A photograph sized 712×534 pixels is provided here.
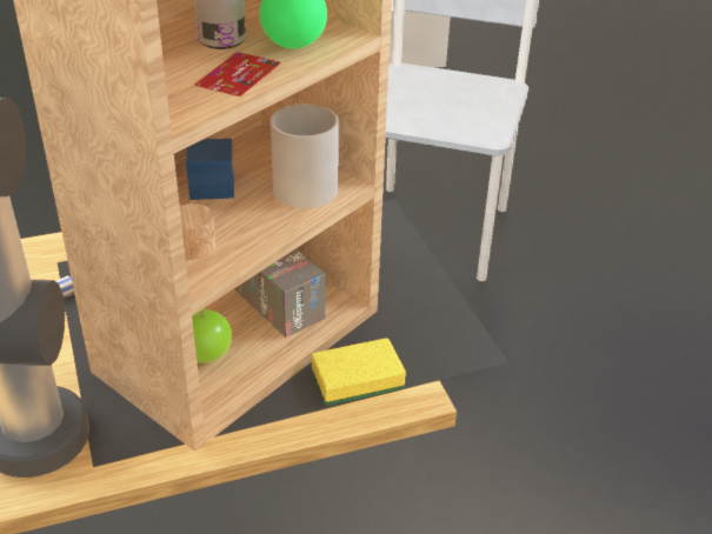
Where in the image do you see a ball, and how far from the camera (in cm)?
(293, 13), 95.0 cm

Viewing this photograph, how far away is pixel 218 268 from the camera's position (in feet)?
3.338

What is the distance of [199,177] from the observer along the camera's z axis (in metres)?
1.101

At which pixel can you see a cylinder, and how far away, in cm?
[197,231], 100.7 cm

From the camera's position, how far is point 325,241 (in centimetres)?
127.2

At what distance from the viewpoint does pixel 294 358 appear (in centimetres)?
119.5

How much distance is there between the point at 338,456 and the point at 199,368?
1105 millimetres

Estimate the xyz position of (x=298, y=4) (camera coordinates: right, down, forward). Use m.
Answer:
(-0.059, -0.270, 0.950)

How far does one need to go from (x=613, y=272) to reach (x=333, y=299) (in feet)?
5.639

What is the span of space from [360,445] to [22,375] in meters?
0.399

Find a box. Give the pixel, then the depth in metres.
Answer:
(287, 293), 1.180 metres

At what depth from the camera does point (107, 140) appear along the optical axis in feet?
2.925

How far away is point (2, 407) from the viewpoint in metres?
1.022

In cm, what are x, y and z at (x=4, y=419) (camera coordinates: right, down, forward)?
(-39.0, 16.9, 103.6)

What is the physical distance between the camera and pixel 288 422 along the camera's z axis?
113.2 centimetres

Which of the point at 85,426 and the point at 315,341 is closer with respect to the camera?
the point at 85,426

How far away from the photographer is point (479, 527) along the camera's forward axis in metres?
2.073

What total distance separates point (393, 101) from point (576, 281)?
76.0cm

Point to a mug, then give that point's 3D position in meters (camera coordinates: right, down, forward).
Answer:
[305, 157], at (-0.058, -0.126, 1.067)
